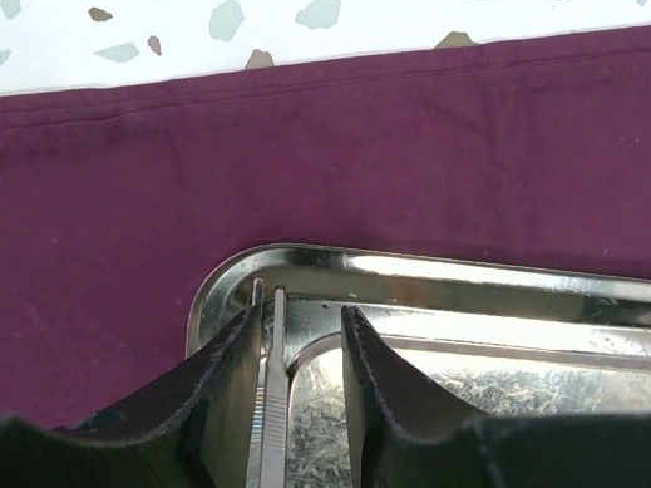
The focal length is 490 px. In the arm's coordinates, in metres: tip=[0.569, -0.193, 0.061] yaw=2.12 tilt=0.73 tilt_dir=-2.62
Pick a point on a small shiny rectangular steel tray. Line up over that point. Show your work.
Small shiny rectangular steel tray: at (519, 340)
Spot straight below the gripper: (303, 286)
Offset right in the image ≈ 0.085 m
Offset up in the image ≈ -0.023 m
Image right, in the arm's axes = (cos(yaw), sin(yaw)) = (cos(2.12), sin(2.12)) = (-0.522, 0.853)
Image up, in the arm's axes = (-sin(yaw), cos(yaw)) = (-0.853, -0.522)
Move = offset right * image right + offset up * image up = 0.085 * (-0.522, 0.853) + (-0.023) * (-0.853, -0.522) = (-0.025, 0.085) m
Target = tip + move = (0.569, -0.193) + (-0.025, 0.085) = (0.544, -0.108) m
Length of the move = sqrt((-0.025)^2 + 0.085^2) = 0.089 m
Already lined up (within 0.02 m)? 0.089 >= 0.02, so no
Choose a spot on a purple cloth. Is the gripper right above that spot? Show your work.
Purple cloth: at (79, 211)
Spot straight below the gripper: (303, 286)
Offset right in the image ≈ -0.081 m
Offset up in the image ≈ 0.028 m
Image right, in the arm's axes = (cos(yaw), sin(yaw)) = (cos(2.12), sin(2.12)) = (-0.522, 0.853)
Image up, in the arm's axes = (-sin(yaw), cos(yaw)) = (-0.853, -0.522)
Move = offset right * image right + offset up * image up = -0.081 * (-0.522, 0.853) + 0.028 * (-0.853, -0.522) = (0.018, -0.084) m
Target = tip + move = (0.569, -0.193) + (0.018, -0.084) = (0.587, -0.277) m
Length of the move = sqrt(0.018^2 + (-0.084)^2) = 0.086 m
Lined up (within 0.02 m)? 0.086 >= 0.02, so no
